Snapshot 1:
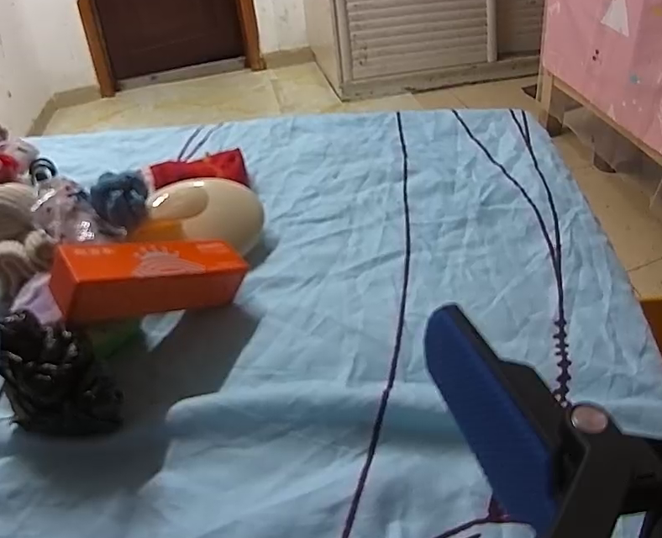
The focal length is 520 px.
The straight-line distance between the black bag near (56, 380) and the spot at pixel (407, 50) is two hundred twenty-one centimetres.
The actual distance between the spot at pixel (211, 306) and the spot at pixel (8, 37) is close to two hundred forty-one centimetres.
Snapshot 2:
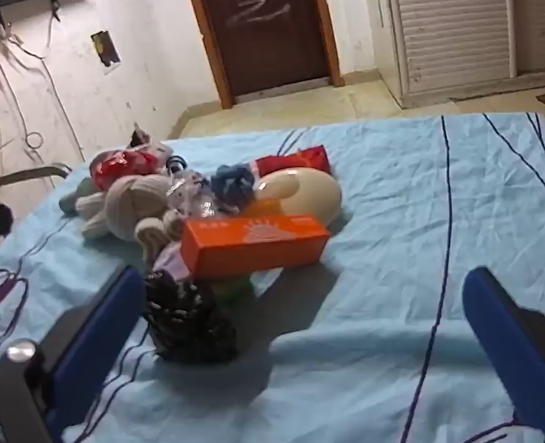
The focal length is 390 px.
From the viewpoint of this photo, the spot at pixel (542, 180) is twenty-four centimetres away.
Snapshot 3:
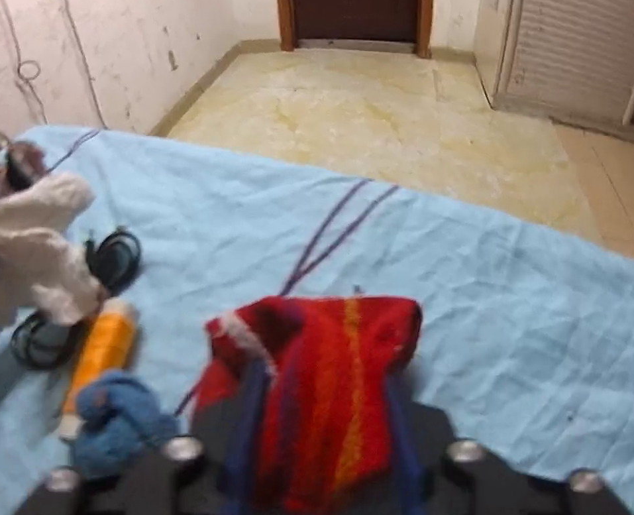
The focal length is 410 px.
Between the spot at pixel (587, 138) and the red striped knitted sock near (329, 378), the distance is two hundred eight centimetres.
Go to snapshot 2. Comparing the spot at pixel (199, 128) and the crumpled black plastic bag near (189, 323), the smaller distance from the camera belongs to the crumpled black plastic bag near (189, 323).
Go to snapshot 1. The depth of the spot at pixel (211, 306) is twenty-five centimetres.
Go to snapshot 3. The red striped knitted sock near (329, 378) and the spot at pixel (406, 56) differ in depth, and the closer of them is the red striped knitted sock near (329, 378).
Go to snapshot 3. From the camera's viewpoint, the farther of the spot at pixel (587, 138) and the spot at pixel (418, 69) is the spot at pixel (418, 69).
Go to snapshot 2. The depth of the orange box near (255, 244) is twenty-two centimetres.
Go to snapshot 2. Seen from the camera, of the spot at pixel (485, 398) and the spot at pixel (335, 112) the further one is the spot at pixel (335, 112).
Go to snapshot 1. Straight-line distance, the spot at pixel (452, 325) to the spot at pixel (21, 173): thirty-three centimetres.
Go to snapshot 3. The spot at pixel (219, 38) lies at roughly two hundred nine centimetres from the camera.
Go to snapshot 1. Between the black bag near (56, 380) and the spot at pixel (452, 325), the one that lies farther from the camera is the black bag near (56, 380).
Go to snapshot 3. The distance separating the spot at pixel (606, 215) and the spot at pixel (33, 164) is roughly one hundred sixty-four centimetres.
